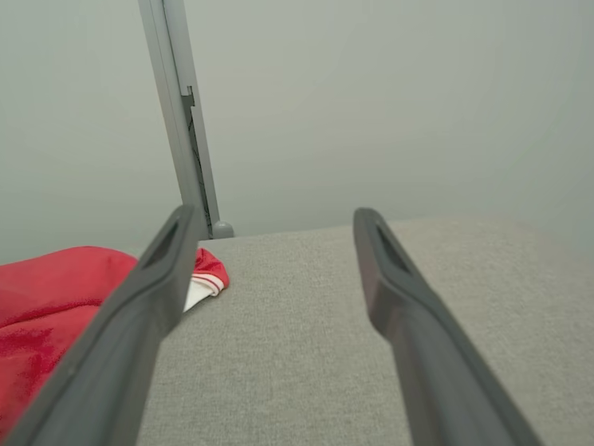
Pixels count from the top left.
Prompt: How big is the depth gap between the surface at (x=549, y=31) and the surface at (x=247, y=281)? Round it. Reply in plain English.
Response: 24cm behind.

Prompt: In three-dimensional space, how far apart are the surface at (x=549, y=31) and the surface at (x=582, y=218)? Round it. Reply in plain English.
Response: About 38cm apart.

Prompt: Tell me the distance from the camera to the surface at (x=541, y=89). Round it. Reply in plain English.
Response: Somewhere near 65cm.

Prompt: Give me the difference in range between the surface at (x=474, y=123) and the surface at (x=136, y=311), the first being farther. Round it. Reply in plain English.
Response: Approximately 60cm.

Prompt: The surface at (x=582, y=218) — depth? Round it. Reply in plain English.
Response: Approximately 78cm.

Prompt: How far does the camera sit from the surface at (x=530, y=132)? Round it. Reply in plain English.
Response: 69cm, roughly.

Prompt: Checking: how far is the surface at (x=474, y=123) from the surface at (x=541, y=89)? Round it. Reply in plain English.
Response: Estimated: 12cm.

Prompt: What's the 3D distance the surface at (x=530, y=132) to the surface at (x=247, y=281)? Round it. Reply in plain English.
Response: Straight line: 60cm.

